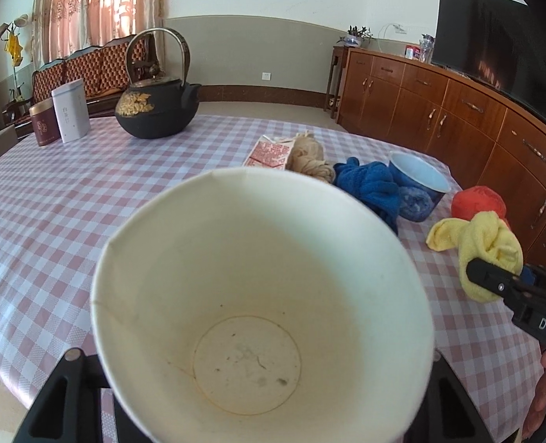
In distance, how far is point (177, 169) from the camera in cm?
27.1

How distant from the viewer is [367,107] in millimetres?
1572

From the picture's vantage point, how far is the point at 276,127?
420mm

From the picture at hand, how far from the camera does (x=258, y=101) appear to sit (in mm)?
2338

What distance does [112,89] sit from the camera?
138.4 cm

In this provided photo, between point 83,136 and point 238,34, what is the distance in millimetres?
2209

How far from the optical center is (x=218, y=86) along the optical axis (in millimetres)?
2159

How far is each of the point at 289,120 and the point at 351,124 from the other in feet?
1.797

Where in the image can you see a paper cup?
[262,300]

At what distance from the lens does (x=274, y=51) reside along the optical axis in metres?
1.988

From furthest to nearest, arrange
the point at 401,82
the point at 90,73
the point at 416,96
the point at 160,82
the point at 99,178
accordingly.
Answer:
1. the point at 90,73
2. the point at 401,82
3. the point at 416,96
4. the point at 160,82
5. the point at 99,178

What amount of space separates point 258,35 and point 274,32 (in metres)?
0.168

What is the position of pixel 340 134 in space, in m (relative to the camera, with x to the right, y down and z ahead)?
(0.133, -0.169, 0.432)

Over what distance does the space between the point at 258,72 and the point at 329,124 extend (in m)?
0.921

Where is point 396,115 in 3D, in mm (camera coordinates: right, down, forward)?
(797, -679, 1276)

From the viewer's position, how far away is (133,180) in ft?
0.813

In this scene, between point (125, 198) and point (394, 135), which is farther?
point (394, 135)

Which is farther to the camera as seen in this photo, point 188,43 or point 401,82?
point 188,43
